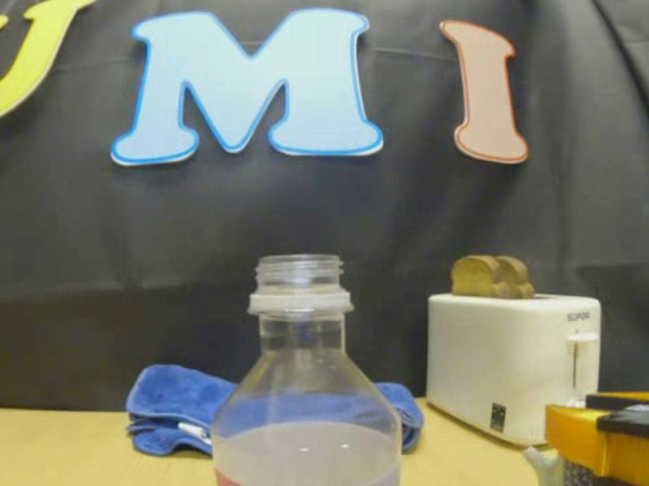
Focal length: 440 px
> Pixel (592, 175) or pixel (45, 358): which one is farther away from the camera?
Pixel (592, 175)
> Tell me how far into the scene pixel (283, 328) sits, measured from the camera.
About 12.4 cm
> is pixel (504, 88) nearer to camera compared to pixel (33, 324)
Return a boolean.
False
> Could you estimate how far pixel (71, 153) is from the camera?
About 55.2 cm
